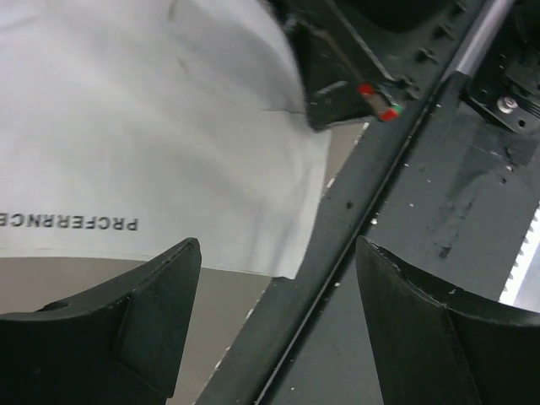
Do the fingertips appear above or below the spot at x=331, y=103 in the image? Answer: The fingertips appear below the spot at x=331, y=103 in the image.
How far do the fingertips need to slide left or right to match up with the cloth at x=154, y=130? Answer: The left/right gap between the gripper fingers and the cloth measures 81 millimetres to the left.
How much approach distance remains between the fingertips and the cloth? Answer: The gripper's remaining advance to be level with the cloth is 95 millimetres.
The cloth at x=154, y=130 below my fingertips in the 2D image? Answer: No.
